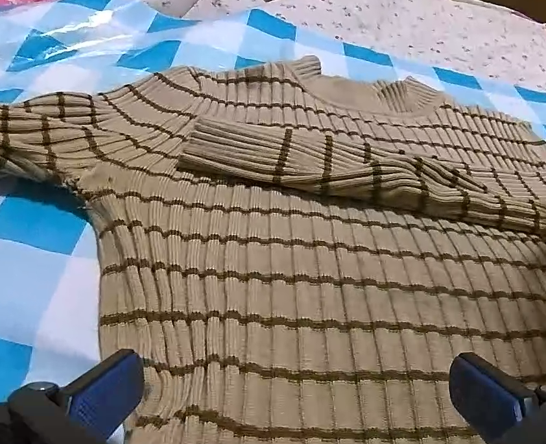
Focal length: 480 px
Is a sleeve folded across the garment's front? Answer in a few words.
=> Yes, one sleeve is.
Which one is farther, camera-wise: the spot at x=261, y=373 or the spot at x=74, y=245? Answer in a sentence.
=> In this photo, of the spot at x=261, y=373 and the spot at x=74, y=245, the more distant one is the spot at x=74, y=245.
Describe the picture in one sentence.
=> A tan ribbed sweater with dark stripes lies on a blue and white checkered cloth, with one sleeve folded across its front and two gripper fingers at the bottom of the view.
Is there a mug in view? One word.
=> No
camera to the spot at x=377, y=305 distance pls
Roughly is fine. Answer in a sentence.
=> The spot at x=377, y=305 has a depth from the camera of 0.22 m.
From this vantage point, how far off is the tan ribbed sweater near x=326, y=273? Roughly is fine. Answer in a sentence.
=> The tan ribbed sweater near x=326, y=273 lies at roughly 0.24 m from the camera.
